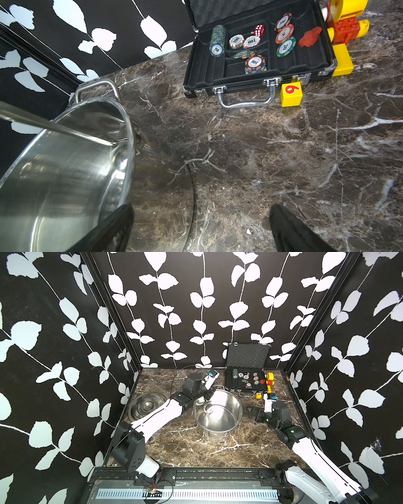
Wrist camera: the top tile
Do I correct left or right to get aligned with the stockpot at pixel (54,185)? Left.
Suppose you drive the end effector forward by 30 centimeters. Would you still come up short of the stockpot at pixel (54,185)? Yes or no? No.
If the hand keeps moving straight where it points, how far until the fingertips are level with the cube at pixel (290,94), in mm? 171 millimeters.
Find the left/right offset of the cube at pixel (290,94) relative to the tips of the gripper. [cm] 14.9 centimeters right.
